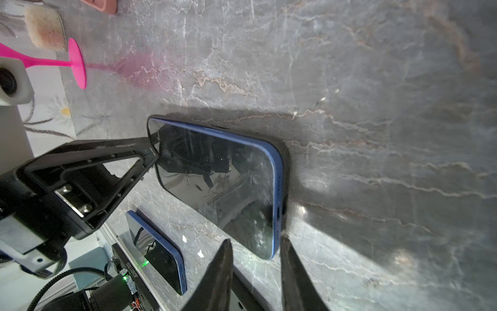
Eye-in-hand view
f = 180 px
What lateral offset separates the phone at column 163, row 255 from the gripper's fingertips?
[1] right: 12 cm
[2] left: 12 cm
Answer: [2]
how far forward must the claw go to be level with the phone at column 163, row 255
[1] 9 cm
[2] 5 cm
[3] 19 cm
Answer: [1]
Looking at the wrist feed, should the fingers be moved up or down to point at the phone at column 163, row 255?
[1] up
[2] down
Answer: [2]
